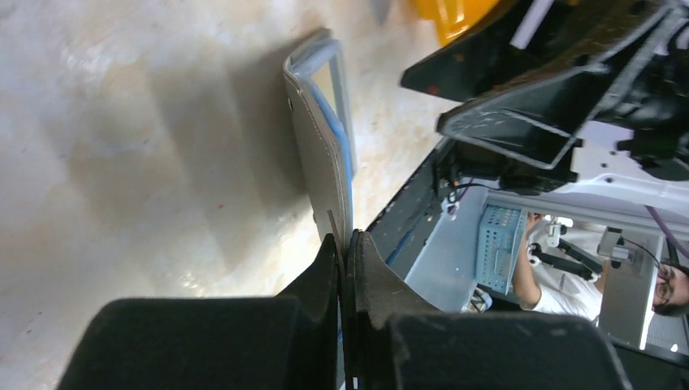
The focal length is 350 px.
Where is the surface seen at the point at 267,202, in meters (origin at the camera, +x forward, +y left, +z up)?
(0.204, 0.048, -0.004)

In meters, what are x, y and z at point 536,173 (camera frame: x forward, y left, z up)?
(0.444, -0.237, 0.027)

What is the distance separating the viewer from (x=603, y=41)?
184 mm

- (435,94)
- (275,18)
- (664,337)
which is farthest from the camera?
(664,337)

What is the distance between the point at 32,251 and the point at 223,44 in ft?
0.356

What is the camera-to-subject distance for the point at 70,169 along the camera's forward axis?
117 millimetres

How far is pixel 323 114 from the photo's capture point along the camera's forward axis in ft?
0.409

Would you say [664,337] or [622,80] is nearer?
[622,80]

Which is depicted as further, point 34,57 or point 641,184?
point 641,184

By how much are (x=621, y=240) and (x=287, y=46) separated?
1075 mm

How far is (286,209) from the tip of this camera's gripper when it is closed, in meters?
0.083

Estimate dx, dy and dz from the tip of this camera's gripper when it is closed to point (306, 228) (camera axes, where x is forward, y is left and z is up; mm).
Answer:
(94, 30, -4)

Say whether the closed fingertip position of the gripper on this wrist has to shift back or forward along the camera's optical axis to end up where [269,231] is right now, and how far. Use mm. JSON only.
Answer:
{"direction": "forward", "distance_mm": 61}

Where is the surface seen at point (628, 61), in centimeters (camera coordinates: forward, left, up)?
(18.4, -14.8, 7.1)

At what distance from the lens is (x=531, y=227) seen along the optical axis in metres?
1.383

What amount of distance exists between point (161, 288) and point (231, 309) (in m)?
0.145

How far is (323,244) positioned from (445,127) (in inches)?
4.53

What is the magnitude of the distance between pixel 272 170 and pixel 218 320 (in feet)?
0.575

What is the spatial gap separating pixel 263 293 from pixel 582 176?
40.8 centimetres

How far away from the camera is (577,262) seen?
51.11 inches

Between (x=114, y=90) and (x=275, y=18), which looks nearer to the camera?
(x=114, y=90)

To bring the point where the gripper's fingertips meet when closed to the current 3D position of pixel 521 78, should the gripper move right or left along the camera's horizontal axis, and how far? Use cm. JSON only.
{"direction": "right", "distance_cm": 9.8}

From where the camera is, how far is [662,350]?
411.2cm

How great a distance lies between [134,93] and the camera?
0.427ft

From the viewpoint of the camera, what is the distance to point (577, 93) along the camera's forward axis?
0.668 ft

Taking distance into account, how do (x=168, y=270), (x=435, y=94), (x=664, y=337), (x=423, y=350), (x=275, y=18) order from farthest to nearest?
(x=664, y=337) → (x=435, y=94) → (x=275, y=18) → (x=168, y=270) → (x=423, y=350)

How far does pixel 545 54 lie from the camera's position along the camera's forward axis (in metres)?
0.238
